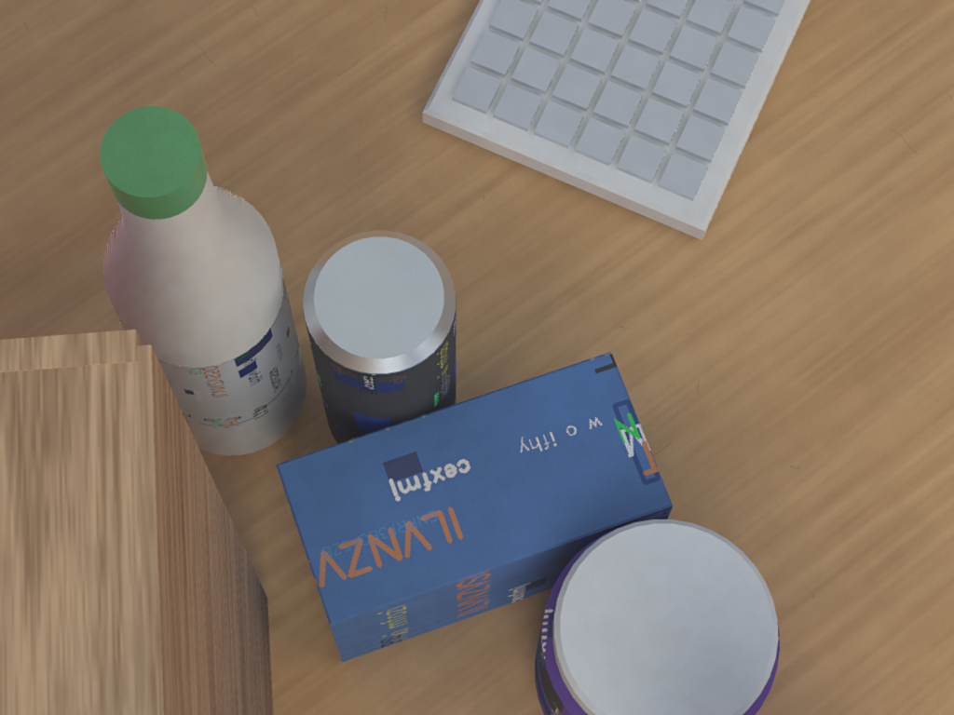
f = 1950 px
<question>what is distance of the jar at (658, 627) to the camera
Say it as you would aloud.</question>
<answer>sixty-seven centimetres</answer>
<question>Figure out the depth difference between point (762, 542) and the closer can at (381, 331)
Say it as you would aloud.</question>
<answer>twelve centimetres</answer>
<question>What is the distance between the camera and the box at (470, 503)? Say it as you would aloud.</question>
<answer>seventy-one centimetres</answer>
<question>I'd like the distance from the camera to the bottle at (200, 285). Say it as you would aloud.</question>
<answer>sixty-four centimetres</answer>
